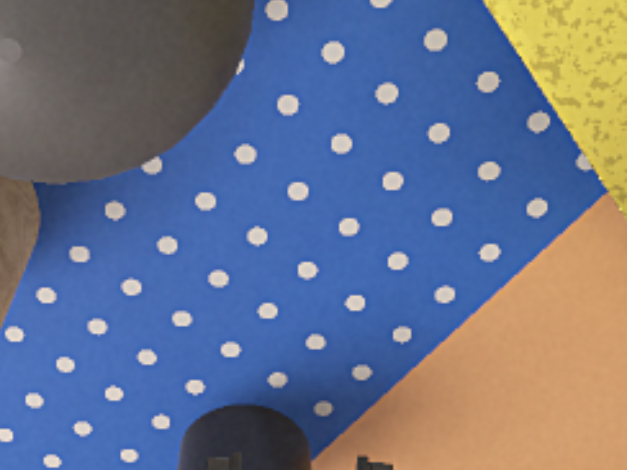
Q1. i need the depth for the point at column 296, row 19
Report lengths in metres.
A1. Looks like 0.167 m.

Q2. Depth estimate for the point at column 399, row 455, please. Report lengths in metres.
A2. It's 0.219 m away.

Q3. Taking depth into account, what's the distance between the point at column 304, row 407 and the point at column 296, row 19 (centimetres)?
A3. Around 8.6 cm, point to point.

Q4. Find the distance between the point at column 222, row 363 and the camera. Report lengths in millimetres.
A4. That's 204 mm.

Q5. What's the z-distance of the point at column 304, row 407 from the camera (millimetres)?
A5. Somewhere near 210 mm.

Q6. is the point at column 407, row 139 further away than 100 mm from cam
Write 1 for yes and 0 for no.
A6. 1

